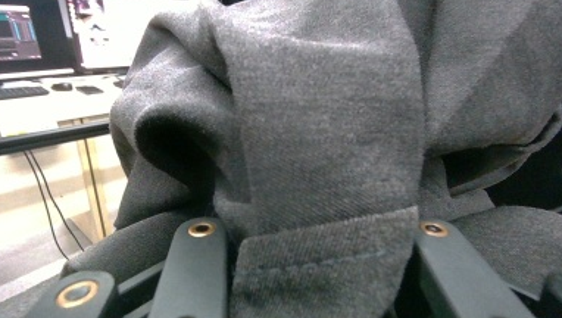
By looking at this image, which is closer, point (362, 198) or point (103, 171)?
point (362, 198)

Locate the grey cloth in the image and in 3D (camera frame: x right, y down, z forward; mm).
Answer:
[325, 164], at (9, 1, 67)

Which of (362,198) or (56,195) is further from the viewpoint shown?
(56,195)

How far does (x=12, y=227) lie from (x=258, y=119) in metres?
1.498

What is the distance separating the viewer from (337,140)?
0.067 meters

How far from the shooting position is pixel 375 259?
0.065 meters

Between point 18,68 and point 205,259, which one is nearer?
point 205,259

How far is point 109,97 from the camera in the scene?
129.7 centimetres

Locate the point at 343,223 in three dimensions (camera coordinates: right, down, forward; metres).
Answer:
(0.013, 0.013, 0.066)

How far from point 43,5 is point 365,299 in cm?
171.2

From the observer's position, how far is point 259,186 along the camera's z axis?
0.067m

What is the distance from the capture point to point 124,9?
58.39 inches

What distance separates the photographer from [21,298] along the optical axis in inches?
44.80

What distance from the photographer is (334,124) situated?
0.222 ft

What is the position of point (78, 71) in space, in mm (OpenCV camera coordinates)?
(-945, -409, 1446)

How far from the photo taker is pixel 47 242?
1264 millimetres

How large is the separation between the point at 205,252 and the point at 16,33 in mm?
1653
